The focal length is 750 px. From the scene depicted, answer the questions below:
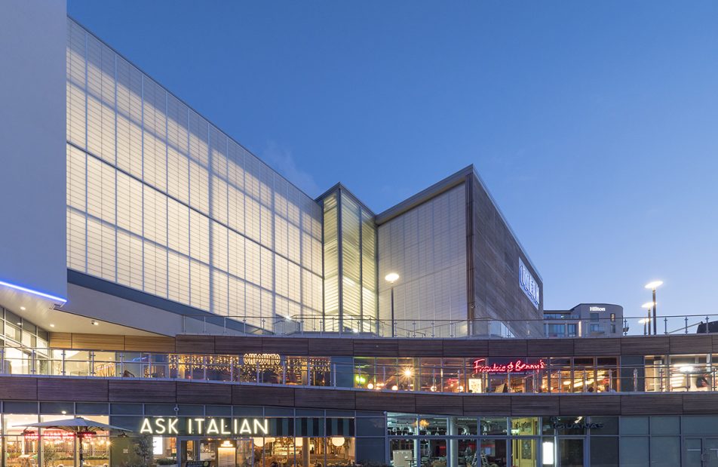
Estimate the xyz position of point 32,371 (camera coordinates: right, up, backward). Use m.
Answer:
(-12.22, -5.17, -28.25)

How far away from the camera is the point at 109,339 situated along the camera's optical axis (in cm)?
4006

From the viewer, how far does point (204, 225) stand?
4391 cm

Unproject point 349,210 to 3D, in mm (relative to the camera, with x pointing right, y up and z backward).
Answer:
(-731, 1814, -58469)

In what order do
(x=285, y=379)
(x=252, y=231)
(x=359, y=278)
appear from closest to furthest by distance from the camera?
1. (x=285, y=379)
2. (x=252, y=231)
3. (x=359, y=278)

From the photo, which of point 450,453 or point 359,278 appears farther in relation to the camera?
point 359,278

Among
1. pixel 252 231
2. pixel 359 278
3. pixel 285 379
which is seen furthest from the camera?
pixel 359 278

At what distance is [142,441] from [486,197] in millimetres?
32723

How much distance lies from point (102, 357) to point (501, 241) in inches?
1442

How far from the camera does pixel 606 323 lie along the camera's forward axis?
122 ft

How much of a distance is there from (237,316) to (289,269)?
34.2ft

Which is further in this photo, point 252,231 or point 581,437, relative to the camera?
point 252,231

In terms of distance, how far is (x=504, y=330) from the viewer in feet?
127

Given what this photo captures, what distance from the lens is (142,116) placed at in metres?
39.2

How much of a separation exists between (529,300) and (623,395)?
122 feet

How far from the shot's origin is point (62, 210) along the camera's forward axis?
100.0 feet

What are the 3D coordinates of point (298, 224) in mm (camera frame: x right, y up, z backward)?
(-4407, 657, -54719)

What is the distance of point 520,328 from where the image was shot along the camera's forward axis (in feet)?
128

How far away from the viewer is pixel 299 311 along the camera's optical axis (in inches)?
2099

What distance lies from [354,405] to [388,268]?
88.0 feet

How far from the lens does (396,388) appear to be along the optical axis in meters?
34.6

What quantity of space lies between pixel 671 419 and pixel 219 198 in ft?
89.9
